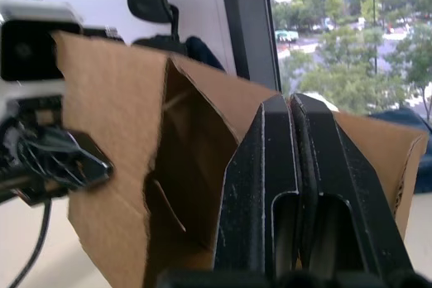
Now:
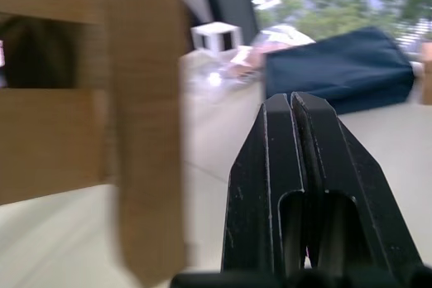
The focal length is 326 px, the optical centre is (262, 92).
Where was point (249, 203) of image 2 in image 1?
on the gripper
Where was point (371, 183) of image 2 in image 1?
on the gripper
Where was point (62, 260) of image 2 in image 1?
out of view
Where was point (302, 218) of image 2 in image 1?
on the gripper
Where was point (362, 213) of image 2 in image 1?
on the gripper
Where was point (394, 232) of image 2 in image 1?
on the gripper
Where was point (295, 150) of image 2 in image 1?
on the gripper
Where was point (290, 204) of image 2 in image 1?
on the gripper
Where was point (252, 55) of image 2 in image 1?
hidden
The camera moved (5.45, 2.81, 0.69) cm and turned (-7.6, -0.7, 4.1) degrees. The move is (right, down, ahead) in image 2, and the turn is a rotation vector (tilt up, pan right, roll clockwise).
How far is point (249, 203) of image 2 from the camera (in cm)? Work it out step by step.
Match in image 1: it moves with the camera, so can't triangulate
Depth by eye ≈ 6.0 cm
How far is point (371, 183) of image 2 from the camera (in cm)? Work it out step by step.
Match in image 1: it moves with the camera, so can't triangulate
Depth by eye ≈ 6.3 cm
